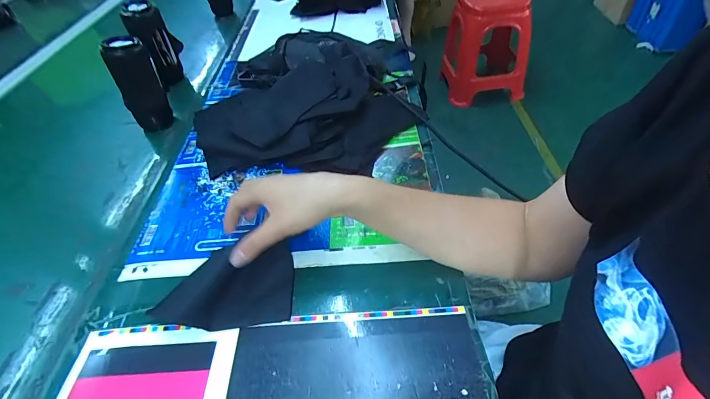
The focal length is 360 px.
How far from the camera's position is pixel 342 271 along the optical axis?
387 mm

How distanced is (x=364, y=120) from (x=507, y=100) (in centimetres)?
145.8

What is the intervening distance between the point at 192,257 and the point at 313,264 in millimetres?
141

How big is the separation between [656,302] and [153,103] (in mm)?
646

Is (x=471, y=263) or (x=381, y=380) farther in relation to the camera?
(x=471, y=263)

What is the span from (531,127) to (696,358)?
62.35 inches

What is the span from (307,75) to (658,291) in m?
0.515

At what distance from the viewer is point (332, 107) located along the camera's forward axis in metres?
0.523

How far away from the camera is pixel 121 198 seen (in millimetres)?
502

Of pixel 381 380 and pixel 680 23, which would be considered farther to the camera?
pixel 680 23

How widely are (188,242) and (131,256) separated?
6.5cm

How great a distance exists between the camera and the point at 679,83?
0.211 meters

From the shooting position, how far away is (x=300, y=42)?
0.649m

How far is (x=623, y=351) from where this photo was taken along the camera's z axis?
209mm

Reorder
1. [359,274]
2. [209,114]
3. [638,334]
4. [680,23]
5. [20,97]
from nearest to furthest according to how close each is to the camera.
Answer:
[638,334]
[359,274]
[209,114]
[20,97]
[680,23]

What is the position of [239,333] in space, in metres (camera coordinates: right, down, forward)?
(-0.111, 0.129, 0.345)

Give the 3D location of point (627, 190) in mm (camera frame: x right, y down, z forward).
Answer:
(174, -6, 229)

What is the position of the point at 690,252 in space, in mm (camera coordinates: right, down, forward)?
(170, 27, 182)

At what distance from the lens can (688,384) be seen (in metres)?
0.170

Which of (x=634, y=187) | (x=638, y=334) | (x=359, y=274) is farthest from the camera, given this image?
(x=359, y=274)

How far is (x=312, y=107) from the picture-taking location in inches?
20.53

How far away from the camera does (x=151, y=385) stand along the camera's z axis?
1.041ft

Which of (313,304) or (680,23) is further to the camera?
(680,23)
